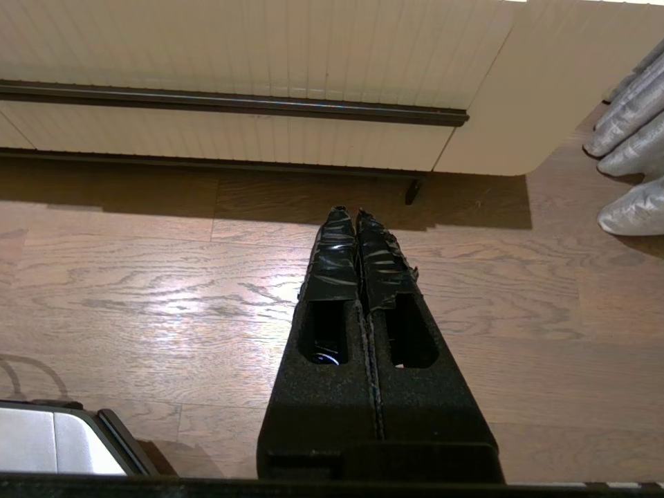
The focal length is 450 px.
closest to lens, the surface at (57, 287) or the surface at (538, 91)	The surface at (538, 91)
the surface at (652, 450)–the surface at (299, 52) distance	740 mm
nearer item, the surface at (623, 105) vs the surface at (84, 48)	The surface at (84, 48)
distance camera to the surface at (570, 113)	536 mm
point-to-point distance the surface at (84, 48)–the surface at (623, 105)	826 mm
